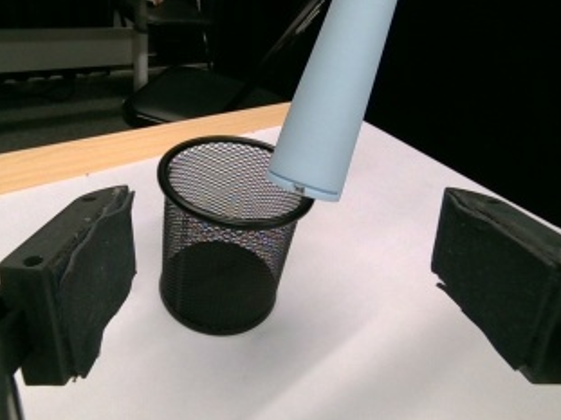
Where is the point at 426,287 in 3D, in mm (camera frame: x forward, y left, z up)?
(329, -120, -64)

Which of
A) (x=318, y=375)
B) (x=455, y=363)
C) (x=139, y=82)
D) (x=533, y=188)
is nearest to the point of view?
(x=318, y=375)

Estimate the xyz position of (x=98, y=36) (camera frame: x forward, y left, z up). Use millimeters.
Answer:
(1474, 707, 673)

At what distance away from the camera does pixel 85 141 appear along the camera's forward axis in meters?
0.432

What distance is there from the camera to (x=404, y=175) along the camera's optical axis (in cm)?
47.8

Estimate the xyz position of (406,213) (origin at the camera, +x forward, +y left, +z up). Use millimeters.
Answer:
(411, -130, -4)

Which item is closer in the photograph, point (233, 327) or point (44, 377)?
point (44, 377)

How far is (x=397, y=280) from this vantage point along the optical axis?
329 mm

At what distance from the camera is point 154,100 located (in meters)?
1.009

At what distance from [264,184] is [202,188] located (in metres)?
0.042

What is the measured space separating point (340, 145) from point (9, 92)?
6.806ft

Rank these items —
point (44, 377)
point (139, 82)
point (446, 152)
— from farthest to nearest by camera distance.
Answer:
point (139, 82)
point (446, 152)
point (44, 377)

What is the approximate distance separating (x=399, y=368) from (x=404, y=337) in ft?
0.088

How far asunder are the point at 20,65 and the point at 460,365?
1.665 meters

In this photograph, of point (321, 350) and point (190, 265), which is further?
point (321, 350)

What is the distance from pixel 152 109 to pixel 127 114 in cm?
6.8

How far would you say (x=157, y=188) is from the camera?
0.357 meters

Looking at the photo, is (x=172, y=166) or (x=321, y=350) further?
(x=321, y=350)

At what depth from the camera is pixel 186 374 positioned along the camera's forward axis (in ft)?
0.741

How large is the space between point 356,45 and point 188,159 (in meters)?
0.136

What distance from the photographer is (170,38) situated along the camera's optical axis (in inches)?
86.05

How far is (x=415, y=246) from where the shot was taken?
1.218ft

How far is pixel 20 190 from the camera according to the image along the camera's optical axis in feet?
1.142
